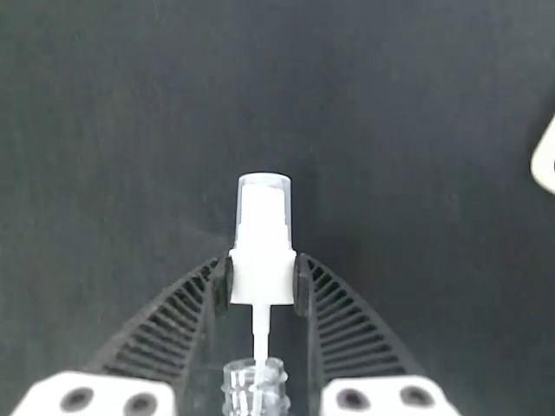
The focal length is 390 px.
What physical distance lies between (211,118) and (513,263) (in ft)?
0.42

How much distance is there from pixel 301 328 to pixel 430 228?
0.06m

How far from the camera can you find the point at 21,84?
0.550 ft

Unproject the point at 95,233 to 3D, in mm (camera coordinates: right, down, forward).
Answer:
(-73, 12, 164)

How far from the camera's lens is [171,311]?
10.0 centimetres

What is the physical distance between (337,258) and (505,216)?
0.211ft

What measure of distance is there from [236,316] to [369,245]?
60 millimetres

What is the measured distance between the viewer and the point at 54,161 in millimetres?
166

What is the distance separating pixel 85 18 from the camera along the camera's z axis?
0.538 feet

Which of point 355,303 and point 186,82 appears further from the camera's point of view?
point 186,82

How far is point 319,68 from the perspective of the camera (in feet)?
0.51

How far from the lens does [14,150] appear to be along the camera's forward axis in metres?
0.17

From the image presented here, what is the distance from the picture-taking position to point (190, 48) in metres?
0.16

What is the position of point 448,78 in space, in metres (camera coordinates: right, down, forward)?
(0.066, -0.048, 0.149)

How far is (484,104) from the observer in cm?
14.8

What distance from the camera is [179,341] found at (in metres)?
0.09

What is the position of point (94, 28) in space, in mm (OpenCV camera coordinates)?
(-74, -73, 163)

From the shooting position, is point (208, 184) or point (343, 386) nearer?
point (343, 386)

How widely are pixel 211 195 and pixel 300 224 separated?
38mm

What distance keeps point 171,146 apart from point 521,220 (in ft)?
0.45

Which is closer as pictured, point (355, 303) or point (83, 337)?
point (355, 303)
